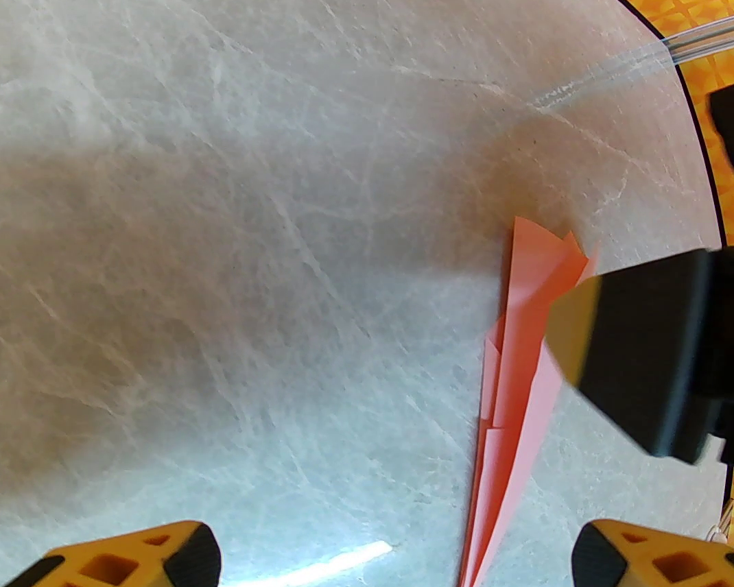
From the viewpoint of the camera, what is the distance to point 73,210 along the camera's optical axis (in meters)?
0.120

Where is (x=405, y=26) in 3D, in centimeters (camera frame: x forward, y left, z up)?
(20.0, -1.8, 13.4)

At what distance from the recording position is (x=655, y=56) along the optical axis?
0.426 m

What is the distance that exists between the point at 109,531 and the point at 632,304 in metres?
0.175

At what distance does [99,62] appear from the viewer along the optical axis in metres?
0.125

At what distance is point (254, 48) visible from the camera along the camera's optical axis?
0.516ft

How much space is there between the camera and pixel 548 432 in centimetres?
22.2

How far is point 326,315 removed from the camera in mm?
163

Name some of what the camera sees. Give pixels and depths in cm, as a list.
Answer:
- paper plane [514,374]: 20.9 cm

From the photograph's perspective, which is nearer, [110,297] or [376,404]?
[110,297]

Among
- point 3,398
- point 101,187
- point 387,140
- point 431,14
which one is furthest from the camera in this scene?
point 431,14

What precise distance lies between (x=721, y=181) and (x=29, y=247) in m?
0.759

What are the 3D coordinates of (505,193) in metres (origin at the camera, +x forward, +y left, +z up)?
(0.222, -0.070, 0.051)

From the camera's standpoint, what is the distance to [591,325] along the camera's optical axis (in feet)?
0.421

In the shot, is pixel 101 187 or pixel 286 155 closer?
pixel 101 187

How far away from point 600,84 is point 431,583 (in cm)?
36.6

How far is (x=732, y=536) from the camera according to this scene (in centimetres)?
46.7

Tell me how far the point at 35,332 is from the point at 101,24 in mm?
113
